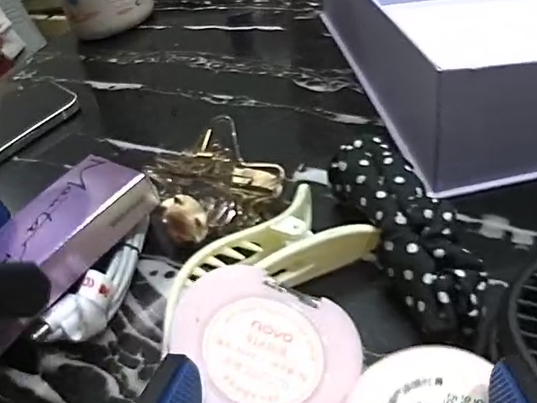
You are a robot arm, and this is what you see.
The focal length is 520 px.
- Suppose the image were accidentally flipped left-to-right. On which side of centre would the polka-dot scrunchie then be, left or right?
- Left
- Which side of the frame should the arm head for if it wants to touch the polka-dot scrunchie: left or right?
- Right
